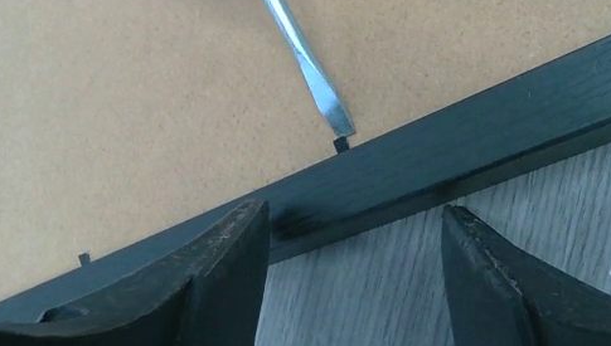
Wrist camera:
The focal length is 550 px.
Q1. Is the point at column 272, row 102 less than 30 centimetres away from where the picture was taken? (yes/no)
A1. yes

Q2. Give me the range from the camera to the point at column 154, row 279. Answer in cm.
A2. 9

Q3. Which one is closer up, the point at column 136, row 342 or the point at column 344, row 115?
A3. point at column 136, row 342

Q4. The point at column 30, row 151 and the point at column 145, row 144: which of them is farther from the lens?
A4. point at column 30, row 151

Q5. Measure the point at column 233, row 263 to the point at column 272, row 102, straight line. Answer in cm.
A5. 7

Q6. Give me the depth of the point at column 233, row 263. Answer in cm.
A6. 11

